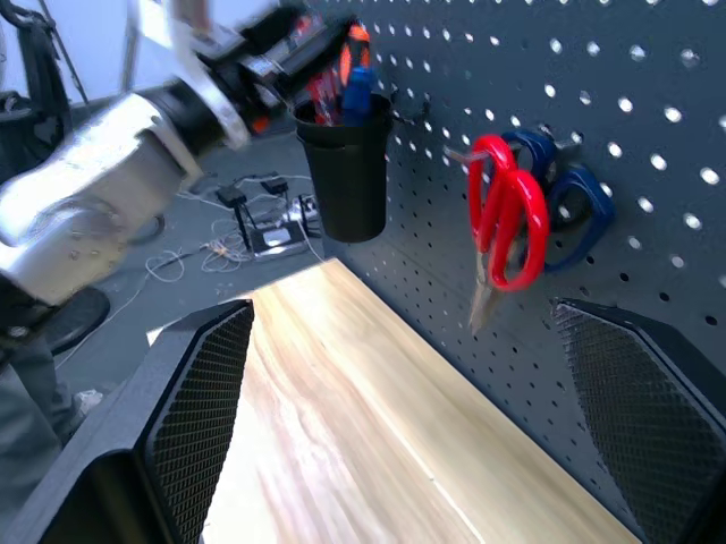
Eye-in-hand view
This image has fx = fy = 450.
depth from camera for the spot at (327, 230)
Give it in cm.
Answer:
41.9 cm
Depth-wise, which is further back, the spot at (655, 263) or the spot at (441, 176)?
Answer:
the spot at (441, 176)
Which is further off, the spot at (361, 520) or the spot at (703, 492)?
Answer:
the spot at (361, 520)
How far is the spot at (491, 66) from where the picture was taken (cm)?
Answer:
27.3 cm
